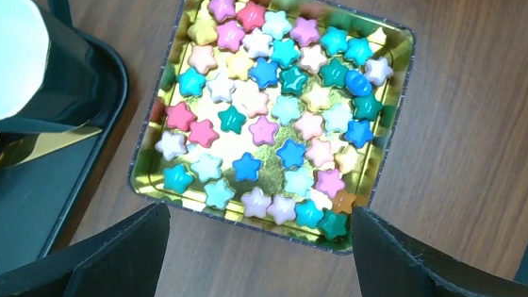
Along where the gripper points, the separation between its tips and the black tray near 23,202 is 89 millimetres.
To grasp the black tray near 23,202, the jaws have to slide left.
